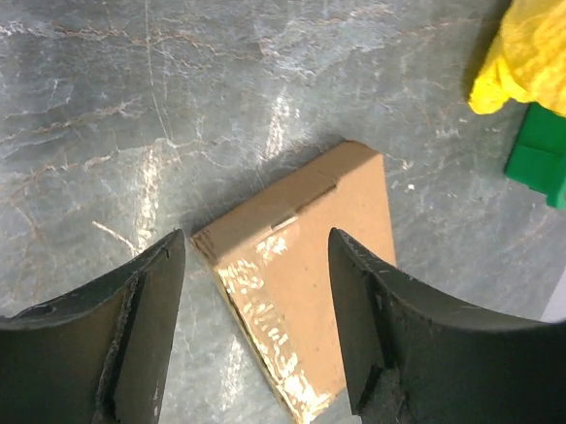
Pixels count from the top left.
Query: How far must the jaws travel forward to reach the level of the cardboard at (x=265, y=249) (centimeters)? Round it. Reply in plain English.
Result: The along-axis distance from the fingertips to the cardboard at (x=265, y=249) works out to 4 centimeters.
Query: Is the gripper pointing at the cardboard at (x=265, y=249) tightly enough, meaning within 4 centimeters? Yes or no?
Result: no
